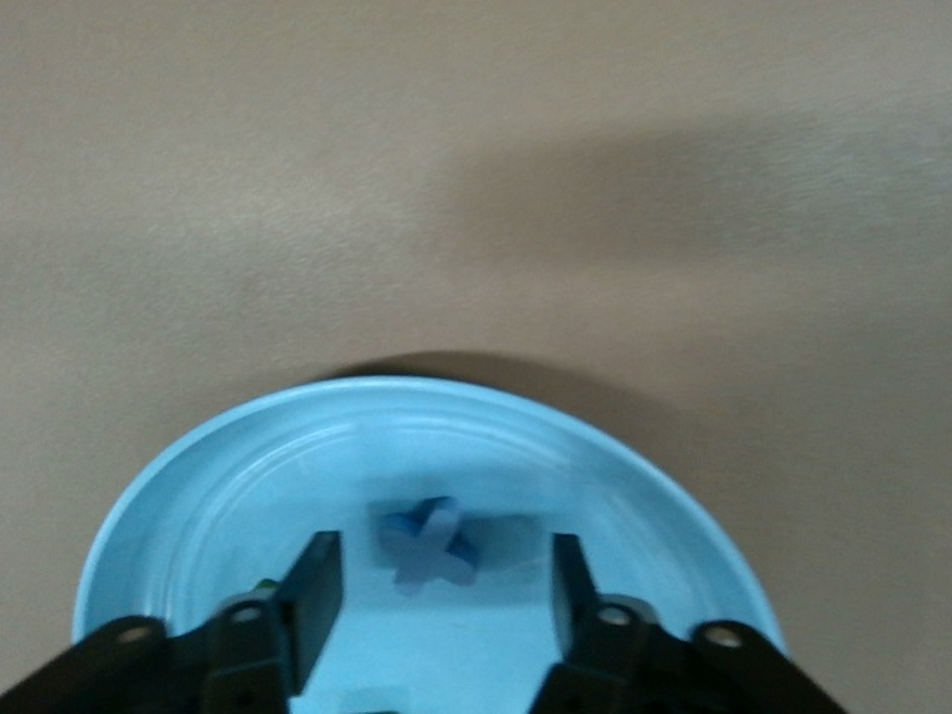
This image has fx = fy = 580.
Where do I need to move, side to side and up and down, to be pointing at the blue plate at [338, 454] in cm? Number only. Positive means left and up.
+3.0, +3.6
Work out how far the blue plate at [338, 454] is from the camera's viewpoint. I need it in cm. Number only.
16.4
